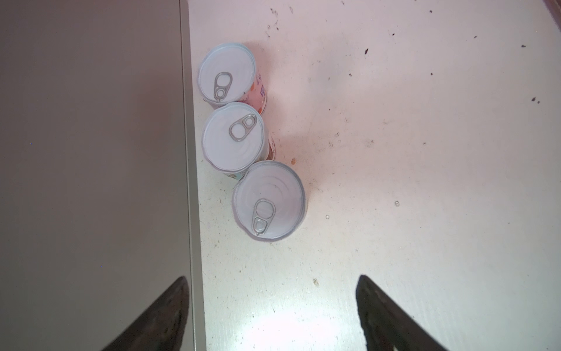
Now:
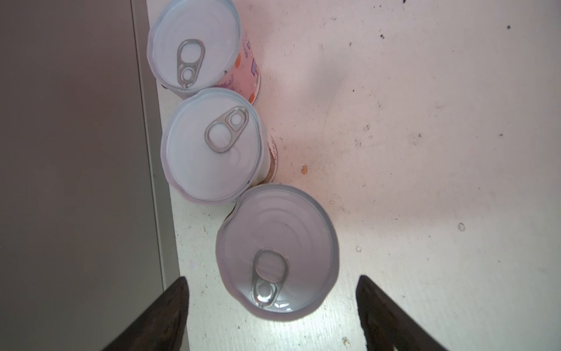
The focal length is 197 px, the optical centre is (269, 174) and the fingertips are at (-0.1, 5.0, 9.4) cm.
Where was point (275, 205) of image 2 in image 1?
[269, 174]
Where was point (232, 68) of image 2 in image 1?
[248, 90]
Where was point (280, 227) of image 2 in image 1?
[272, 187]
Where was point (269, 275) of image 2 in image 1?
[263, 215]
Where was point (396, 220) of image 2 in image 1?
[354, 197]
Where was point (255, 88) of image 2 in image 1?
[263, 104]
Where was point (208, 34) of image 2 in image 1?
[235, 70]
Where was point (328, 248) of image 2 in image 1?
[299, 199]
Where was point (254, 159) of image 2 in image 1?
[258, 146]
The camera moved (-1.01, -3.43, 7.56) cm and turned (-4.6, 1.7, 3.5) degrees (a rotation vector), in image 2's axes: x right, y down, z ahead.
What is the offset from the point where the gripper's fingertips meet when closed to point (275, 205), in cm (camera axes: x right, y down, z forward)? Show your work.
Match in image 1: (269, 174)
Lens distortion: small
Corrected for the turn = (269, 174) rotated by (4.6, -1.7, -3.5) degrees = (263, 158)
Disparity in y = 158 − 205 = -47 px
Pixels from centre = 158 − 174 = -16 px
Depth = (focal length × move down − pixels from centre × move ahead) ÷ disparity = (197 × (-3.43) − (-16) × 7.56) ÷ (-47) = (-675.71 − (-120.96)) ÷ (-47) = -554.75 ÷ (-47) = 11.8 cm
Right of the camera ≈ 0.4 cm
Down from the camera ≈ 1.7 cm
From the fingertips = (right, down, depth) − fingertips = (0.4, 1.7, 11.8) − (-0.1, 5.0, 9.4) = (0.5, -3.3, 2.4) cm
Is that point where the fingertips would close? no
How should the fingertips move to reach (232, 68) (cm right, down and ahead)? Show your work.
Match in image 1: (248, 90)
Lens distortion: small
Corrected for the turn = (248, 90) rotated by (4.6, -1.7, -3.5) degrees = (235, 72)
Disparity in y = 72 − 68 = 4 px, too small to triangulate
Estimated depth ≈ 13.9 cm
Right of the camera ≈ -2.6 cm
Down from the camera ≈ -7.1 cm
From the fingertips = (right, down, depth) − fingertips = (-2.6, -7.1, 13.9) − (-0.1, 5.0, 9.4) = (-2.5, -12.1, 4.5) cm
Is that point where the fingertips would close? no
